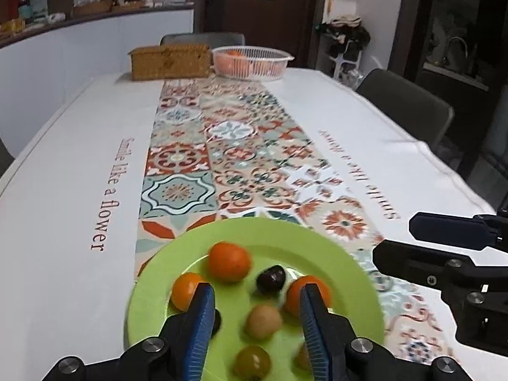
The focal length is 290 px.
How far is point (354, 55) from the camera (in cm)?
178.7
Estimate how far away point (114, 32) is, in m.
1.33
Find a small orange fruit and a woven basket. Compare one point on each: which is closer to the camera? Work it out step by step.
Small orange fruit: pixel (185, 285), depth ≈ 22.3 cm
Woven basket: pixel (175, 59), depth ≈ 76.5 cm
Depths: 22.3 < 76.5
Closer: small orange fruit
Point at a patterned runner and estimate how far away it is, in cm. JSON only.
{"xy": [227, 153], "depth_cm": 45.5}
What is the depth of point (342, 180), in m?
0.42
